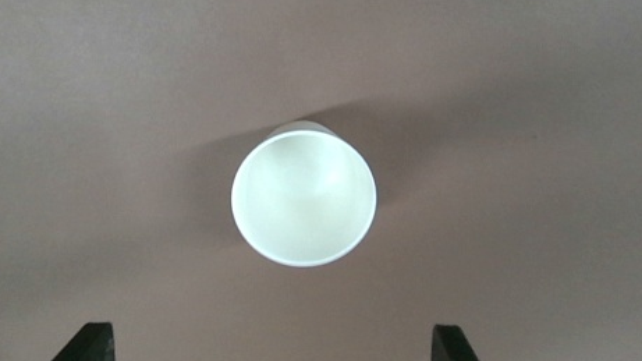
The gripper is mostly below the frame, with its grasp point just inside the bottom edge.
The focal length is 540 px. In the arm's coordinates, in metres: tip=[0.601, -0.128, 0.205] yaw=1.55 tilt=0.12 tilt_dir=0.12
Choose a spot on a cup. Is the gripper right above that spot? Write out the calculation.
Cup: at (304, 191)
Spot straight below the gripper: (286, 177)
Offset right in the image ≈ 0.012 m
Offset up in the image ≈ -0.010 m
Image right, in the arm's axes = (cos(yaw), sin(yaw)) = (cos(1.55), sin(1.55)) = (0.021, 1.000)
Image up, in the arm's axes = (-sin(yaw), cos(yaw)) = (-1.000, 0.021)
Move = offset right × image right + offset up × image up = 0.012 × (0.021, 1.000) + (-0.010) × (-1.000, 0.021) = (0.010, 0.012) m
New position = tip + move = (0.601, -0.128) + (0.010, 0.012) = (0.611, -0.116) m
Length of the move = √(0.010² + 0.012²) = 0.016 m
Lined up (within 0.02 m)? 0.016 < 0.02, so yes
